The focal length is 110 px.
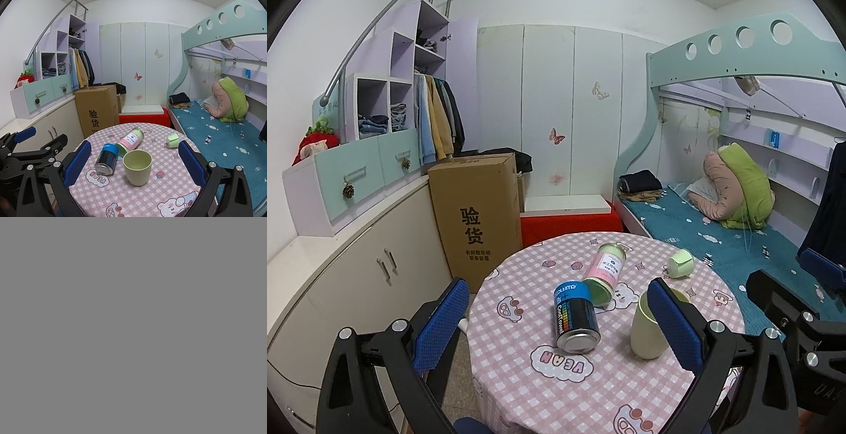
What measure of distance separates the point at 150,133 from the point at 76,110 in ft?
3.417

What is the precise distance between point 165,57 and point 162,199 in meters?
1.818

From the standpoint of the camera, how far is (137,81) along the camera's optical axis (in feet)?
5.878

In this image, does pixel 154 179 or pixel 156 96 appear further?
pixel 156 96

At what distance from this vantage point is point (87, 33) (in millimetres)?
1419

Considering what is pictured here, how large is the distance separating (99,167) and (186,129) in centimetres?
102.0

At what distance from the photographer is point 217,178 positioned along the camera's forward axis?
0.155ft

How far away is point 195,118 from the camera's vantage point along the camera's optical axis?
1.252m

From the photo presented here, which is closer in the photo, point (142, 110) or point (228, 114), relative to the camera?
point (228, 114)

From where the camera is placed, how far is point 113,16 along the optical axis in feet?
4.512

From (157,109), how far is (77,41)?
5.657 feet

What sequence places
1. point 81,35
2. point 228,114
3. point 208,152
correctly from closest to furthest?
point 208,152 < point 228,114 < point 81,35

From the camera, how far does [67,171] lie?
62 mm

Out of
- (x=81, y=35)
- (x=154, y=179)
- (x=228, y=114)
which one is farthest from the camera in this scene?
(x=81, y=35)

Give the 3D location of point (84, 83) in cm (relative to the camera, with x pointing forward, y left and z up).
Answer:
(135.1, 66.3, 33.4)

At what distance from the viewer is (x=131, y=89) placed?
6.055 ft

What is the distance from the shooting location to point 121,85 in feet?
5.472

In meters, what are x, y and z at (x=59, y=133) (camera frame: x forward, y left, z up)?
(0.896, 0.734, -0.247)

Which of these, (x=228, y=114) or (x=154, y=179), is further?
(x=228, y=114)

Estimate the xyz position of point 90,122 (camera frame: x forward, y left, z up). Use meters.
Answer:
(1.279, 0.533, -0.167)

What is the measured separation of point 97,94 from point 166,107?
124.9 centimetres

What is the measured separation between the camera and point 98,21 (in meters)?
1.405

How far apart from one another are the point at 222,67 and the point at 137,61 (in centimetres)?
165.9
